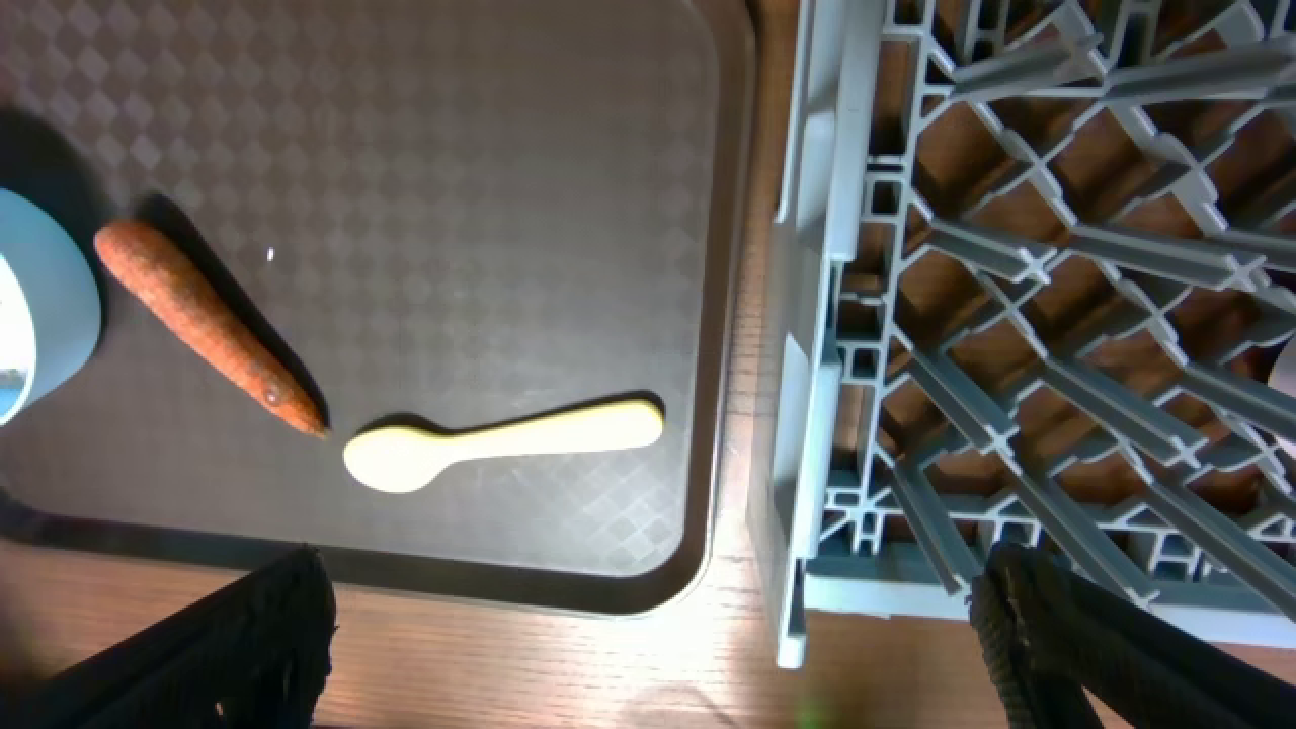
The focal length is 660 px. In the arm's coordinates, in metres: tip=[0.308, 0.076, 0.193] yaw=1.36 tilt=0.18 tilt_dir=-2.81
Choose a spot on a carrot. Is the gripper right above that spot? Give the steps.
Carrot: pixel (142, 256)
Spot straight below the gripper: (688, 317)
Offset right in the picture ≈ -0.235 m
Offset up in the picture ≈ 0.026 m
Picture right, in the arm's axes = (cos(yaw), sin(yaw)) = (cos(1.36), sin(1.36)) = (0.209, 0.978)
Picture up, in the arm's axes = (-sin(yaw), cos(yaw)) = (-0.978, 0.209)
Move = offset right * picture right + offset up * picture up = -0.235 * (0.209, 0.978) + 0.026 * (-0.978, 0.209) = (-0.075, -0.224) m
New position = tip + move = (0.308, 0.076) + (-0.075, -0.224) = (0.233, -0.148) m
Length of the move = sqrt((-0.075)^2 + (-0.224)^2) = 0.236 m
Lined up (within 0.02 m)? 0.236 >= 0.02, so no
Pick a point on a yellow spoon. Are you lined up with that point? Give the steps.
Yellow spoon: pixel (397, 456)
Spot straight below the gripper: (688, 317)
Offset right in the picture ≈ -0.139 m
Offset up in the picture ≈ -0.072 m
Picture right, in the arm's axes = (cos(yaw), sin(yaw)) = (cos(1.36), sin(1.36)) = (0.209, 0.978)
Picture up, in the arm's axes = (-sin(yaw), cos(yaw)) = (-0.978, 0.209)
Move = offset right * picture right + offset up * picture up = -0.139 * (0.209, 0.978) + (-0.072) * (-0.978, 0.209) = (0.041, -0.151) m
New position = tip + move = (0.308, 0.076) + (0.041, -0.151) = (0.349, -0.075) m
Length of the move = sqrt(0.041^2 + (-0.151)^2) = 0.156 m
Lined up (within 0.02 m)? 0.156 >= 0.02, so no
